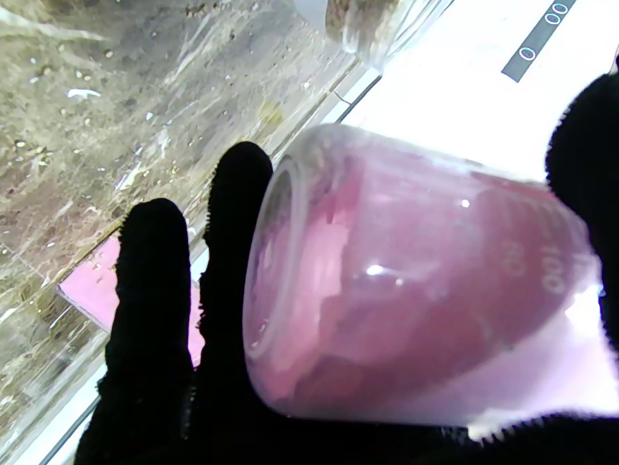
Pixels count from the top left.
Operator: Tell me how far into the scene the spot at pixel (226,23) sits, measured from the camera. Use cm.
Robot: 19.9 centimeters
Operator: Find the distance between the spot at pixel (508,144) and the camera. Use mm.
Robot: 592 millimeters
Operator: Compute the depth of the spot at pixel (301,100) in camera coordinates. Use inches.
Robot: 16.6 inches
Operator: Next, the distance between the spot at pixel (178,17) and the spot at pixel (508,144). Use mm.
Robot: 574 millimeters
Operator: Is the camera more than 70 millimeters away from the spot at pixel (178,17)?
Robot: yes
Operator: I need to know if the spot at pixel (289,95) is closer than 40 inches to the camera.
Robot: yes
